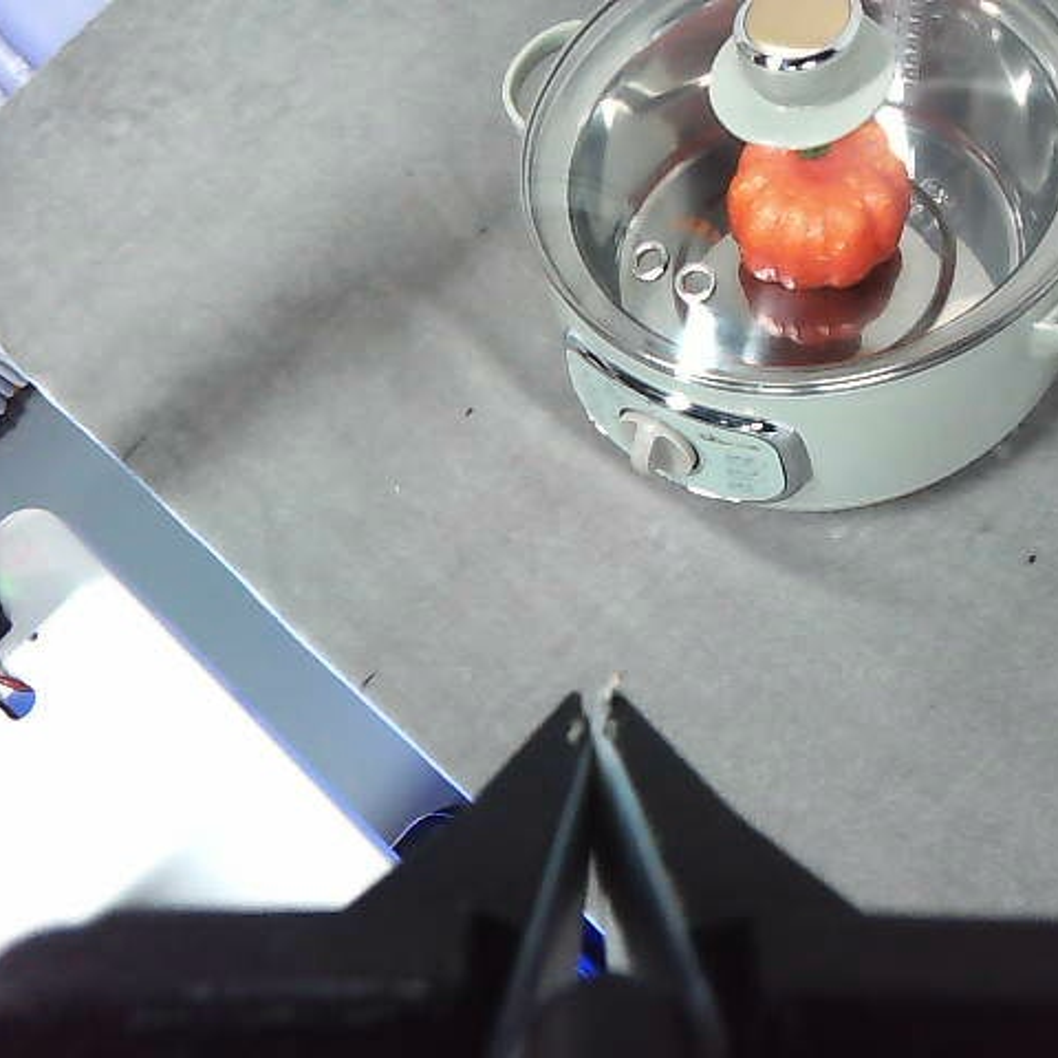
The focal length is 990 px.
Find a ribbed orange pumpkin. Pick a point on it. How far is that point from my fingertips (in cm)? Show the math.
Where the fingertips would meet: pixel (594, 717), depth ≈ 13.4 cm
Ribbed orange pumpkin: pixel (818, 203), depth ≈ 43.4 cm
Ahead = object depth − fingertip depth = 43.4 − 13.4 = 30.0 cm
Right of the fingertips ≈ 9.8 cm
Down from the fingertips ≈ -16.6 cm
Straight-line distance = √(ahead² + right² + down²) = √(30.0² + 9.8² + (-16.6)²) = 35.7 cm
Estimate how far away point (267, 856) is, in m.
0.484
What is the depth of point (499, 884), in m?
0.082
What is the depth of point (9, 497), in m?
1.553
